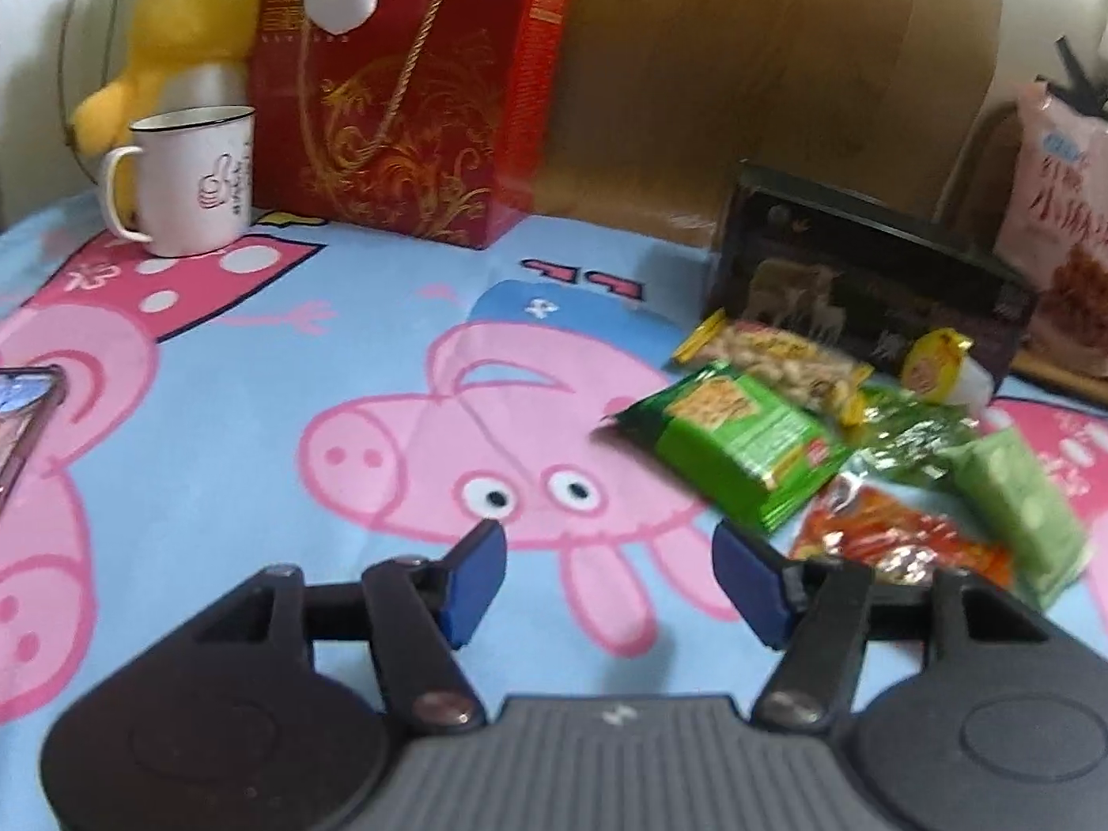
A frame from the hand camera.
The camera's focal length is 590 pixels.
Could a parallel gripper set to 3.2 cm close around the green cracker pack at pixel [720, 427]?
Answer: no
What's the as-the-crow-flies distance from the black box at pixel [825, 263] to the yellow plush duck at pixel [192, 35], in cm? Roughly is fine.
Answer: 44
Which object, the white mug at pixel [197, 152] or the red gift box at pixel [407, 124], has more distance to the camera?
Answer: red gift box
